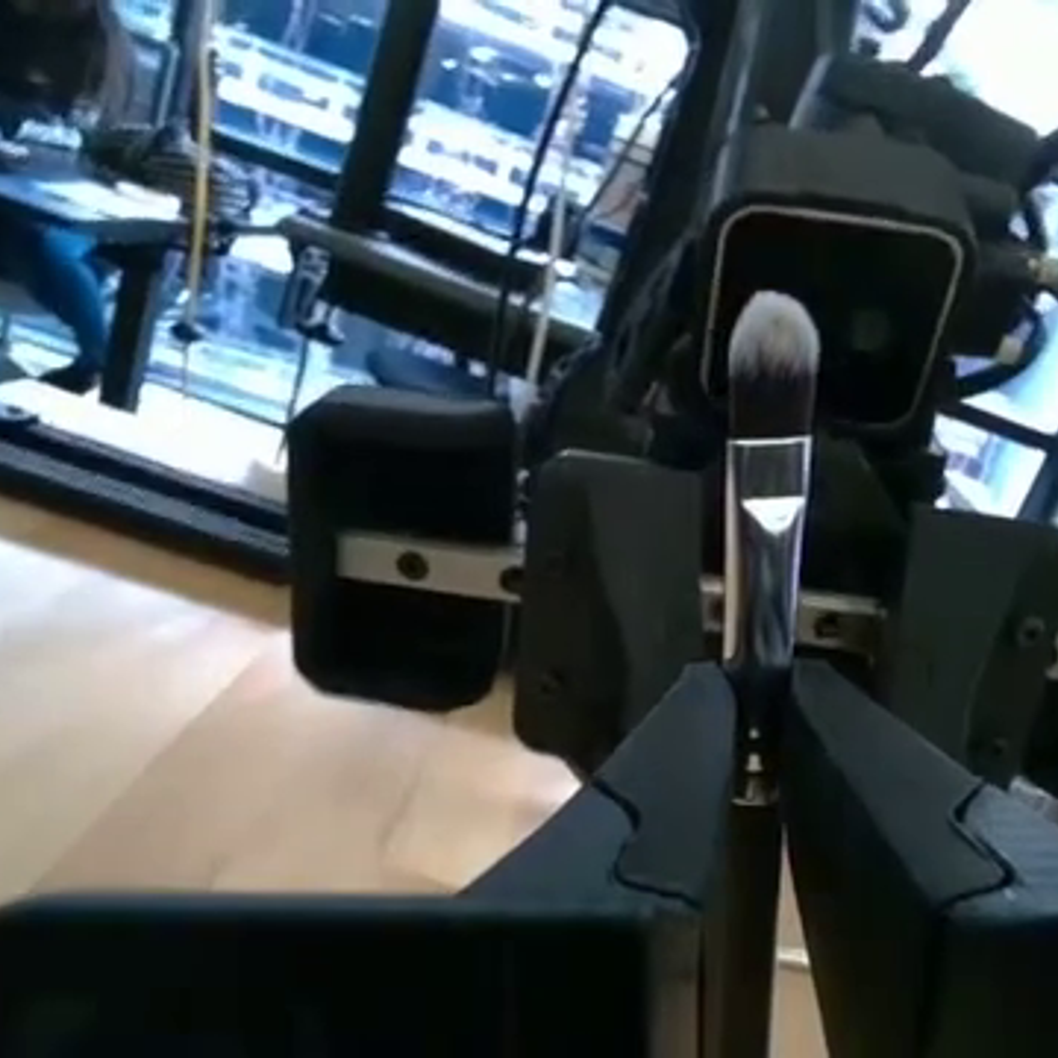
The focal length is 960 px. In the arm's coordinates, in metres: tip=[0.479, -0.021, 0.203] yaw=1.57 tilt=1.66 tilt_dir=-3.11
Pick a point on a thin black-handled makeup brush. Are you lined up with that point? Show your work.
Thin black-handled makeup brush: at (762, 504)
Where the gripper would land if lowered straight down: below the picture
Error right in the picture: about -0.009 m
Error up in the picture: about -0.005 m (as if seen from straight overhead; perspective puts the point's pixel above the landing spot)
Picture right, in the arm's axes = (cos(yaw), sin(yaw)) = (cos(1.57), sin(1.57)) = (0.001, 1.000)
Picture up, in the arm's axes = (-sin(yaw), cos(yaw)) = (-1.000, 0.001)
Move = error right * picture right + error up * picture up = -0.009 * (0.001, 1.000) + (-0.005) * (-1.000, 0.001) = (0.005, -0.009) m
Target = tip + move = (0.479, -0.021) + (0.005, -0.009) = (0.484, -0.030) m
Length of the move = sqrt(0.005^2 + (-0.009)^2) = 0.010 m
Lined up (within 0.02 m)? 0.010 < 0.02, so yes
